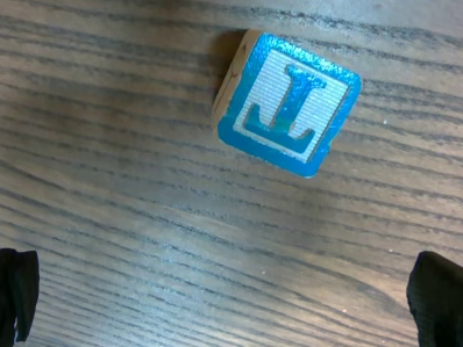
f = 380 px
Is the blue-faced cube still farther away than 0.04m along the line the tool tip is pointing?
no
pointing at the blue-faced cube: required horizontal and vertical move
0.020m to the right, 0.040m up
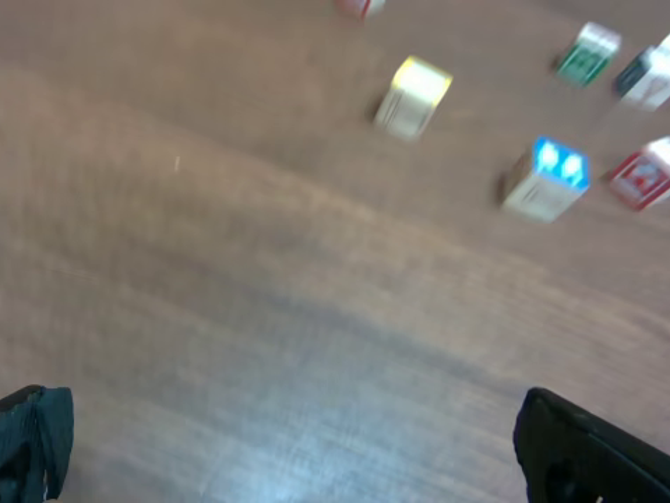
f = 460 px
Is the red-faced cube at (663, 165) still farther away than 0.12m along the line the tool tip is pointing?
yes
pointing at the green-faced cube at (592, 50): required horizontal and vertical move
0.250m to the right, 0.059m up
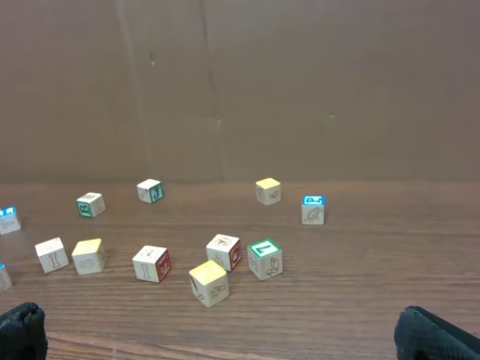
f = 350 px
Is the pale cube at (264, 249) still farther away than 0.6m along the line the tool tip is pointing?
no
